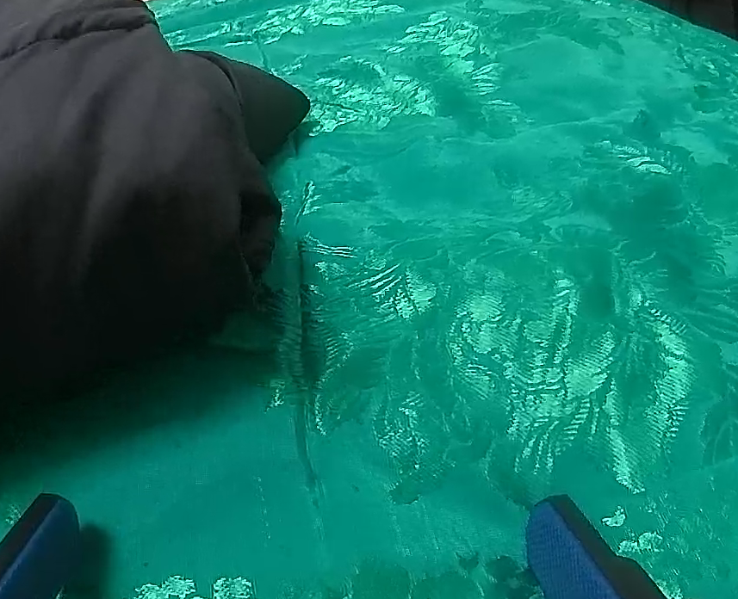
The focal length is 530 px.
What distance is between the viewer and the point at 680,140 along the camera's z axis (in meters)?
0.202

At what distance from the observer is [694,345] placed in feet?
0.427

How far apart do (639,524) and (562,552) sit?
0.027m

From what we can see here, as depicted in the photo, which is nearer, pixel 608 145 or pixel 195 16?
pixel 608 145

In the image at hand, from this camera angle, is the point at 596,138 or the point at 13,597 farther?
the point at 596,138

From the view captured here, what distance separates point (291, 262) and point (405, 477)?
0.283ft

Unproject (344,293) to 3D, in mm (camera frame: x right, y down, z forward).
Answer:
(-8, -2, 163)

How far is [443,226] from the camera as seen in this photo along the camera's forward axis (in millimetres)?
183

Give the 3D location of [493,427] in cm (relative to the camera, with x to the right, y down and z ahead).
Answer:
(3.1, 3.1, 12.5)

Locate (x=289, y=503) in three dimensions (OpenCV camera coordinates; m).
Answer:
(-0.018, 0.047, 0.116)

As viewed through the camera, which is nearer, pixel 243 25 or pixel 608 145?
pixel 608 145

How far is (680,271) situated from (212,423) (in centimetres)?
15.0

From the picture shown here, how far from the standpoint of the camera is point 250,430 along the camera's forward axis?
0.131 meters

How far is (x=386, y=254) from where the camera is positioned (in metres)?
0.175

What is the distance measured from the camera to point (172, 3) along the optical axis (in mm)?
770

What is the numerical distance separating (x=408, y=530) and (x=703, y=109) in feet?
0.811

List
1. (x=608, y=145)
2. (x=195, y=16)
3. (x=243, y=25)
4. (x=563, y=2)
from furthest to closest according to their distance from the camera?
(x=195, y=16) > (x=243, y=25) > (x=563, y=2) > (x=608, y=145)

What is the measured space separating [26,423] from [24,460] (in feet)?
0.049

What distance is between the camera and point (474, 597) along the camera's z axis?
97 millimetres

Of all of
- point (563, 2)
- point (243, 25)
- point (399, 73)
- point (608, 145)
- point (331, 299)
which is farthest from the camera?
point (243, 25)

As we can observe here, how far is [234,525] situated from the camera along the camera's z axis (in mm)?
113

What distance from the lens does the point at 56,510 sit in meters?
0.095

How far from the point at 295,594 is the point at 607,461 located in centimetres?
7.8
